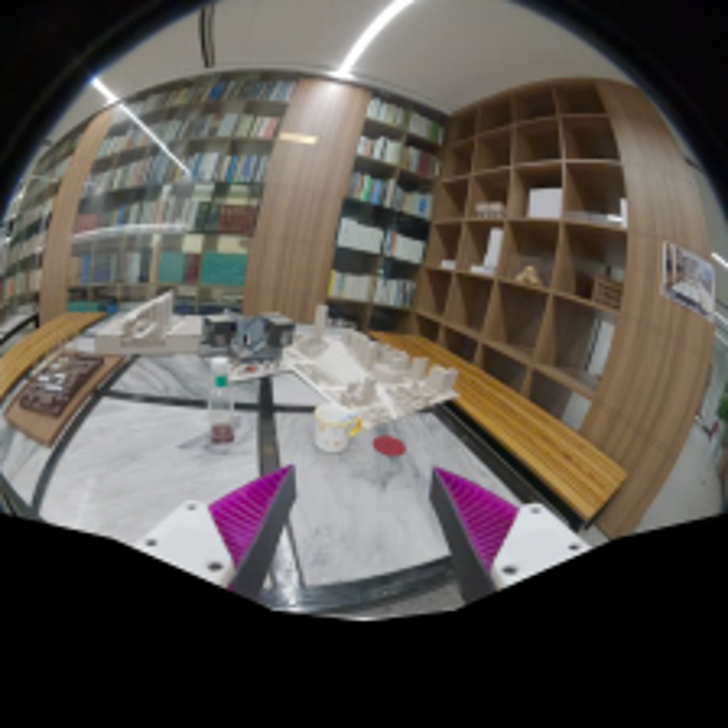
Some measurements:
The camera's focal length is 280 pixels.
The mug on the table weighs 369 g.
[request] How far back from the lens is the wooden bench located at (521, 440)?
[reply] Roughly 1.06 metres from the viewpoint.
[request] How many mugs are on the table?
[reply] One
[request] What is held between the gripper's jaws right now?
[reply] Nothing
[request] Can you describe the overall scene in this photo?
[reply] A gripper faces a marble-topped table in a room lined with tall shelves, some full of books and others mostly empty. Pale architectural-style models and a few smaller items sit on the table, and wooden benches stand beside it.
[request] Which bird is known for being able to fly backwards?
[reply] The hummingbird
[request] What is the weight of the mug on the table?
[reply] 369 g
